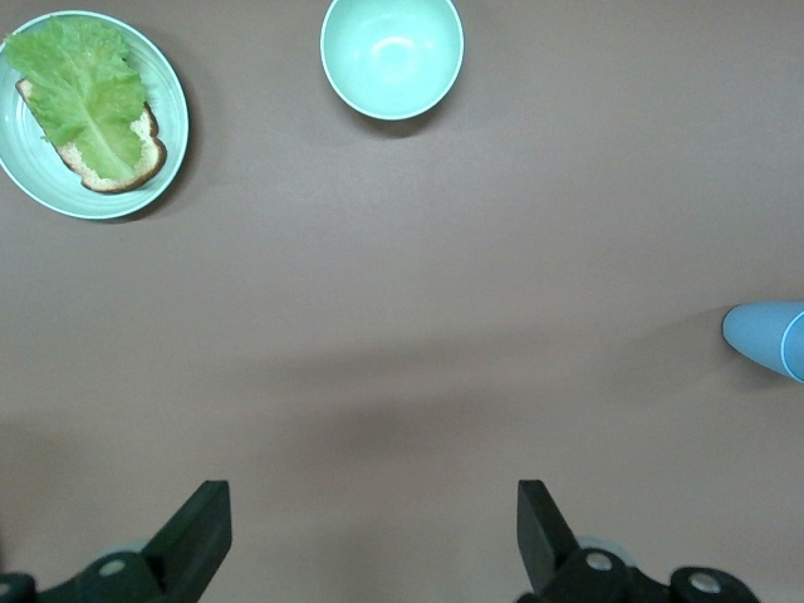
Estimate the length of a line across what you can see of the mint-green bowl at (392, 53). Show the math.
True size ≈ 13.2 cm
Opposite edges: (322, 60), (461, 60)
Size in the image = 461 - 322 = 139 px
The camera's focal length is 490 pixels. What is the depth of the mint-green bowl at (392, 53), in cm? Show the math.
Depth = focal length · true size / size in the image = 490 · 13.2 / 139 = 46.5 cm
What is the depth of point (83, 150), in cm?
47.6
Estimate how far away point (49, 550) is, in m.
0.568
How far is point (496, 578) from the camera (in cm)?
58.9
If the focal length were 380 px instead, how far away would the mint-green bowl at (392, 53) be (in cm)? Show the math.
Depth = focal length · true size / size in the image = 380 · 13.2 / 139 = 36.1 cm
